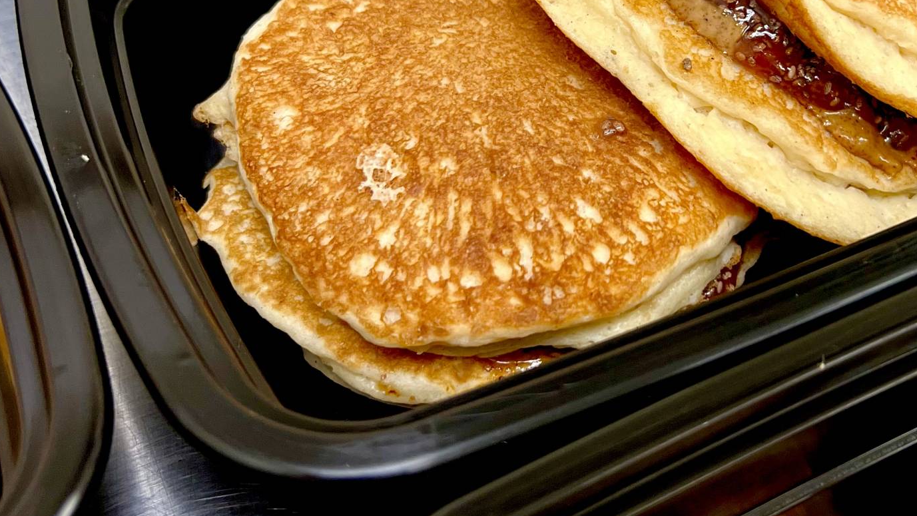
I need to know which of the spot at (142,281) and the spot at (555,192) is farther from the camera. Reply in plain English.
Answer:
The spot at (555,192), I'd say.
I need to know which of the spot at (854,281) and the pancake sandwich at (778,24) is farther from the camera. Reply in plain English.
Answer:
The pancake sandwich at (778,24), I'd say.
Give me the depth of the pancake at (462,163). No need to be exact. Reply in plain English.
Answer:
Roughly 25 cm.
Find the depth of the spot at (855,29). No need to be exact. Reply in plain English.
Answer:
About 25 cm from the camera.
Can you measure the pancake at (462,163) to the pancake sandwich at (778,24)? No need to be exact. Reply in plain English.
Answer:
About 6 cm.
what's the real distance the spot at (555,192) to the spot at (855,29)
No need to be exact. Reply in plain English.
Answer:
They're about 6 cm apart.
